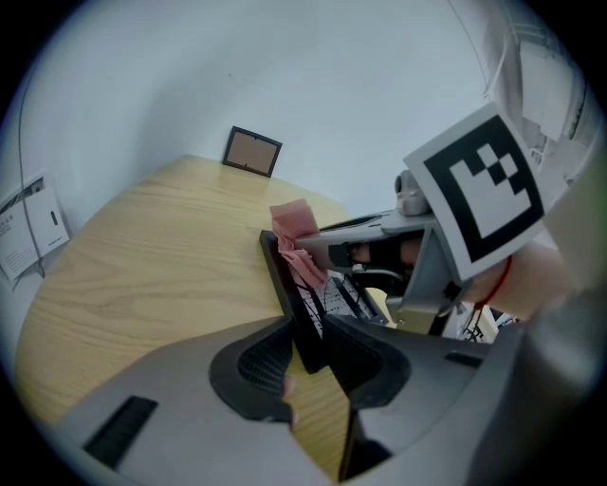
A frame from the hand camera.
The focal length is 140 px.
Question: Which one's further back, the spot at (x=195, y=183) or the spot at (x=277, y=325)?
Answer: The spot at (x=195, y=183).

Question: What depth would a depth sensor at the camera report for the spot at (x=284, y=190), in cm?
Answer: About 37.7 cm.

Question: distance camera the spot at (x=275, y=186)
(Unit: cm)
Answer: About 37.4 cm.

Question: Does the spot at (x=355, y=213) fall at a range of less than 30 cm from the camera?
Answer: No.

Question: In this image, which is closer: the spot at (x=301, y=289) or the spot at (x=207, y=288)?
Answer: The spot at (x=207, y=288).

